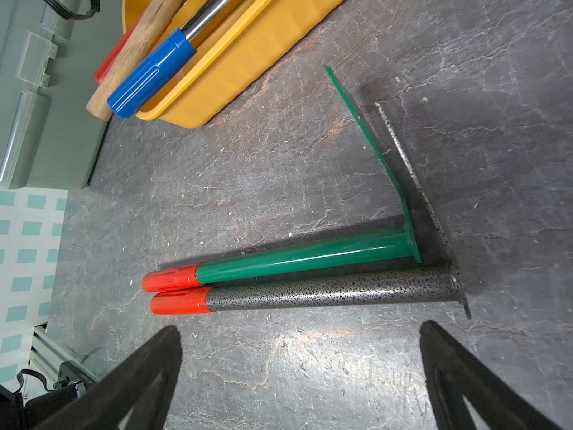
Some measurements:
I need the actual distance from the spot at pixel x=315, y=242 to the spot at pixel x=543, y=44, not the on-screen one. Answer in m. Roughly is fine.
0.20 meters
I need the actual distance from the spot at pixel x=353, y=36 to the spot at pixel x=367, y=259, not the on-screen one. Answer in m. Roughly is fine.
0.20 meters
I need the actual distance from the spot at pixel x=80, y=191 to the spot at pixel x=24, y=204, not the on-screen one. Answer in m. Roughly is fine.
0.16 meters
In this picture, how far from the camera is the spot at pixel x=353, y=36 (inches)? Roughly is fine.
9 inches
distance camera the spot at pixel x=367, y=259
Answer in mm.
180 millimeters
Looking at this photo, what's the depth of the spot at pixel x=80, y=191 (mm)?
544 millimeters
